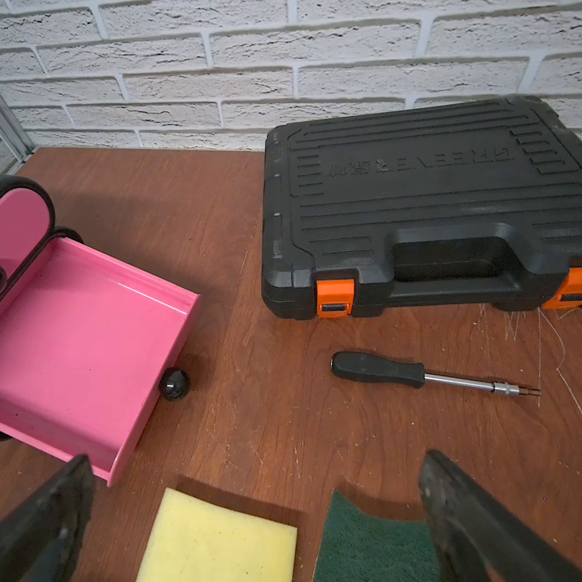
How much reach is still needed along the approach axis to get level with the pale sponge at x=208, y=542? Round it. 3 inches
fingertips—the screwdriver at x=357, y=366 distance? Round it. 10 inches
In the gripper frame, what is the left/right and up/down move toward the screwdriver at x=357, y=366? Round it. right by 4 inches, down by 5 inches
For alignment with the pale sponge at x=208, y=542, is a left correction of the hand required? yes
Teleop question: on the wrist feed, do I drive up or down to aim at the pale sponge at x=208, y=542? down
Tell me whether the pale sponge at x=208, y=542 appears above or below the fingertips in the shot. below
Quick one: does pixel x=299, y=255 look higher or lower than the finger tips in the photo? higher
